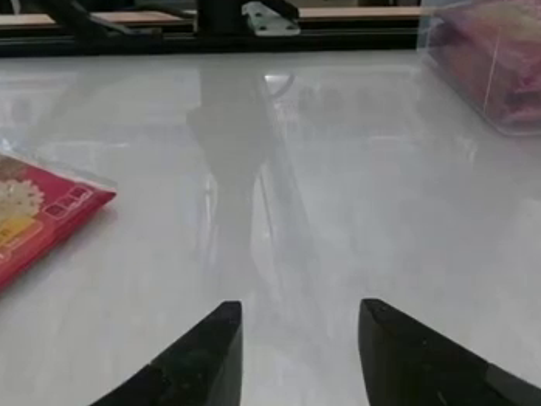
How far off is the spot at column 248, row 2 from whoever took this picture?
Looks like 0.550 m.
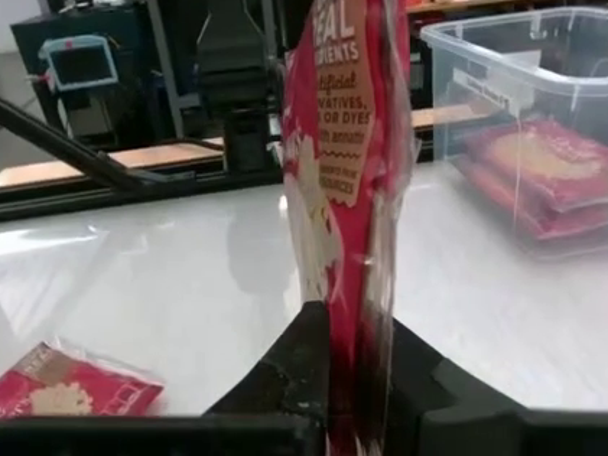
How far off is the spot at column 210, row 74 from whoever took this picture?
Looks like 0.464 m.
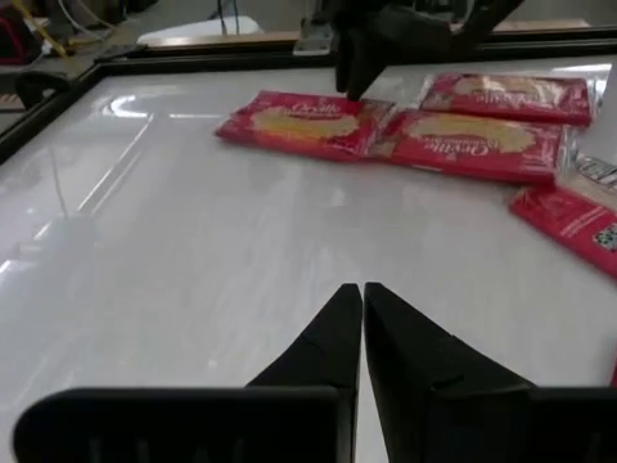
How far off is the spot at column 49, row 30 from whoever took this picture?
Looks like 3.782 m.
